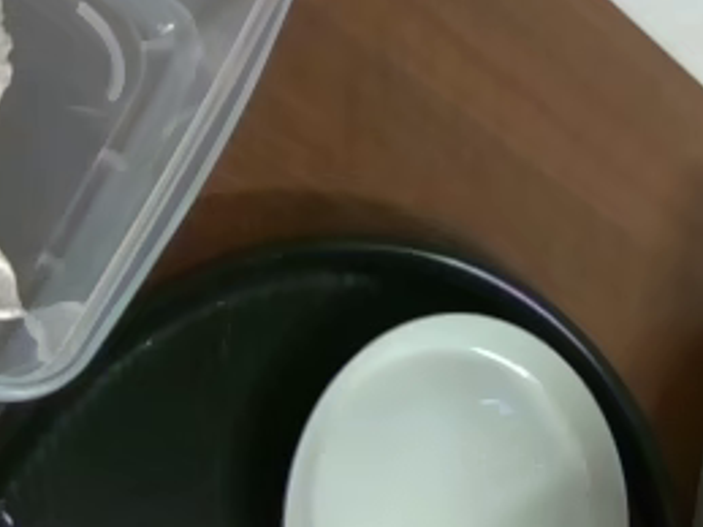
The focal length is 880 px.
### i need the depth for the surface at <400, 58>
Approximately 46.1 cm.

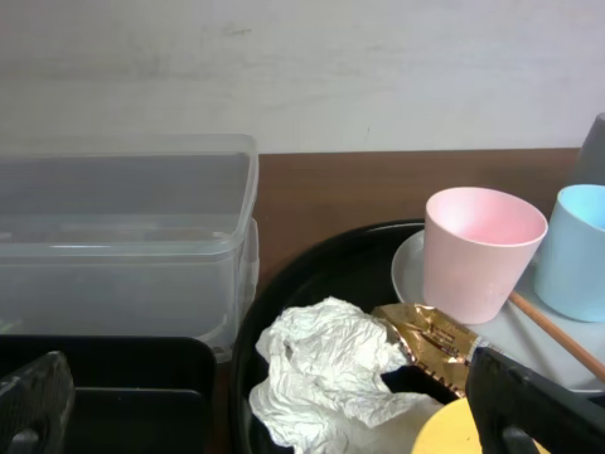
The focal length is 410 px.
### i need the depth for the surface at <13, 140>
Approximately 57.1 cm.

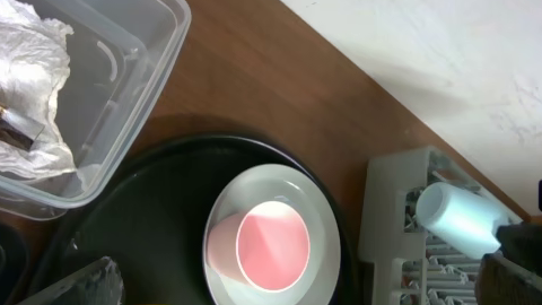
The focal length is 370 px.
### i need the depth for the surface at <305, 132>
Approximately 51.0 cm.

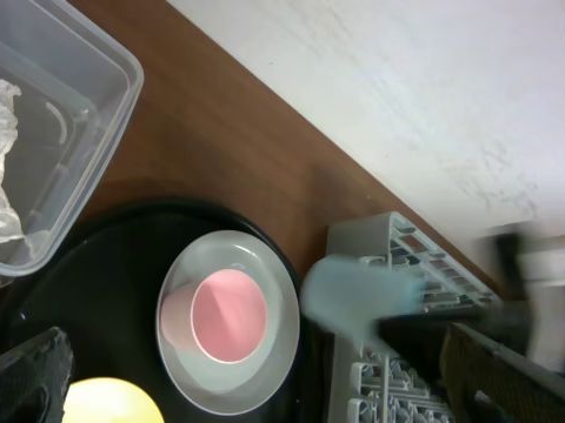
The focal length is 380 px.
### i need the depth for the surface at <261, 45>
Approximately 51.5 cm.

